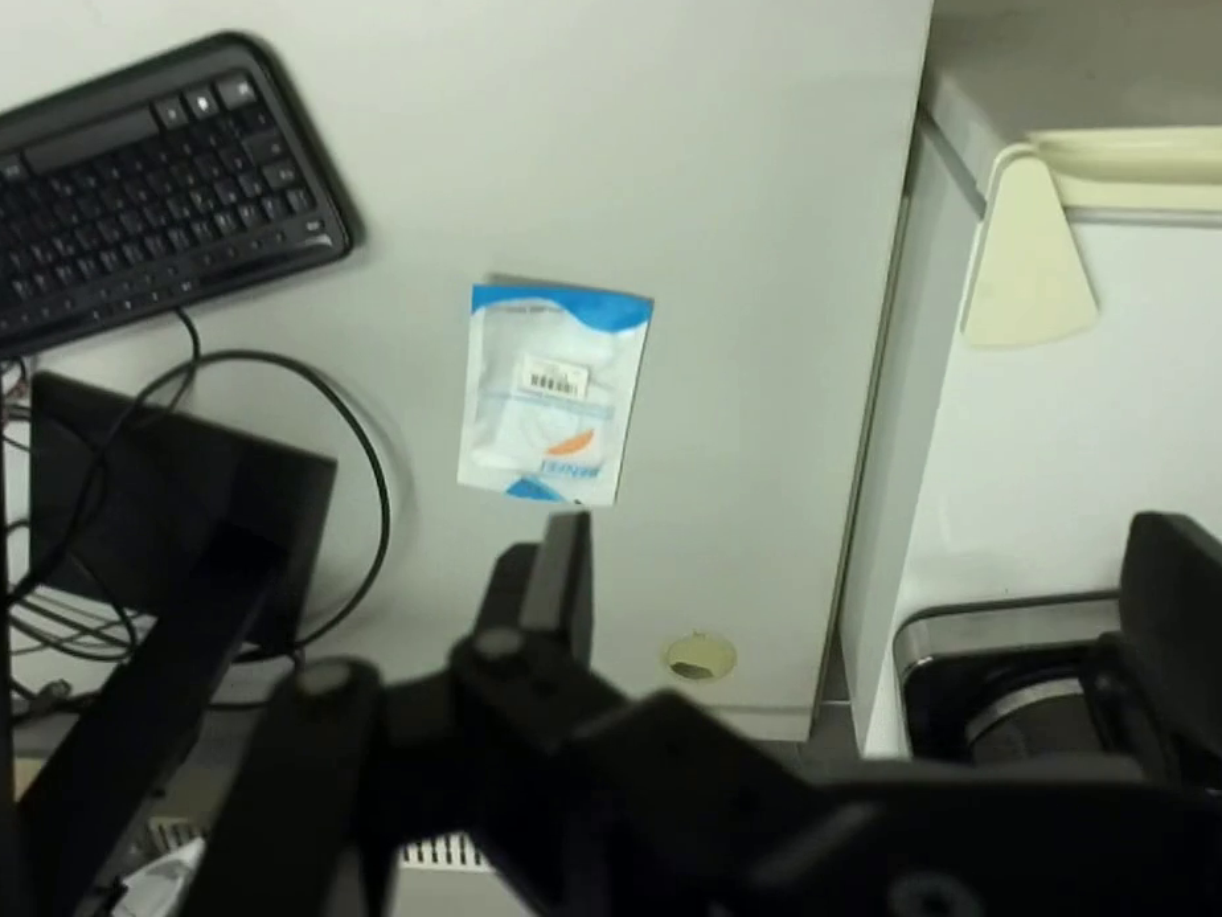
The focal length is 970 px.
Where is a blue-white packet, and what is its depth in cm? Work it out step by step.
Location: (556, 393)
Opposite edges: (466, 382), (633, 405)
Size in pixels = sqrt((633 - 466)^2 + (405 - 382)^2) = 169 px
True size: about 13.6 cm
Distance from the camera = focal length * true size / size in pixels = 970 * 13.6 / 169 = 78.1 cm
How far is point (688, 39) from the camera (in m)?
0.650
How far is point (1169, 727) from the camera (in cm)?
53.3
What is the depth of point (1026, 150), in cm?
53.5
